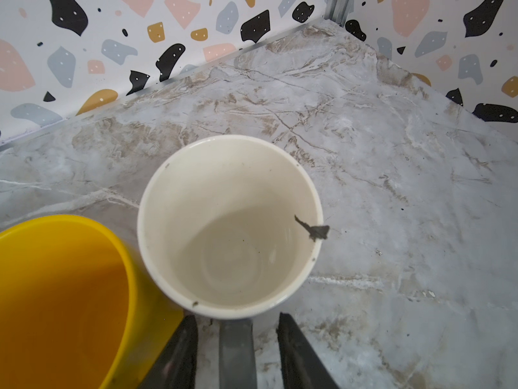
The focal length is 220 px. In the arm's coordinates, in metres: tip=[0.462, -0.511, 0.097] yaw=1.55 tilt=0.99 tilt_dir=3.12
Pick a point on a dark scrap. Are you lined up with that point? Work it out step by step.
Dark scrap: pixel (317, 231)
Spot straight below the gripper: (237, 330)
Error right in the picture ≈ 0.033 m
Error up in the picture ≈ 0.032 m
Picture right, in the arm's axes = (cos(yaw), sin(yaw)) = (cos(1.55), sin(1.55)) = (0.021, 1.000)
Picture up, in the arm's axes = (-sin(yaw), cos(yaw)) = (-1.000, 0.021)
Move = error right × picture right + error up × picture up = 0.033 × (0.021, 1.000) + 0.032 × (-1.000, 0.021) = (-0.031, 0.034) m
Target = tip + move = (0.462, -0.511) + (-0.031, 0.034) = (0.431, -0.477) m
Length of the move = √((-0.031)² + 0.034²) = 0.046 m
Lined up (within 0.02 m)? 0.046 ≥ 0.02, so no
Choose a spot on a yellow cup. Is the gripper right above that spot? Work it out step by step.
Yellow cup: pixel (51, 312)
Spot straight below the gripper: (237, 330)
Error right in the picture ≈ -0.107 m
Error up in the picture ≈ 0.011 m
Picture right, in the arm's axes = (cos(yaw), sin(yaw)) = (cos(1.55), sin(1.55)) = (0.021, 1.000)
Picture up, in the arm's axes = (-sin(yaw), cos(yaw)) = (-1.000, 0.021)
Move = error right × picture right + error up × picture up = -0.107 × (0.021, 1.000) + 0.011 × (-1.000, 0.021) = (-0.013, -0.107) m
Target = tip + move = (0.462, -0.511) + (-0.013, -0.107) = (0.449, -0.618) m
Length of the move = √((-0.013)² + (-0.107)²) = 0.108 m
Lined up (within 0.02 m)? 0.108 ≥ 0.02, so no
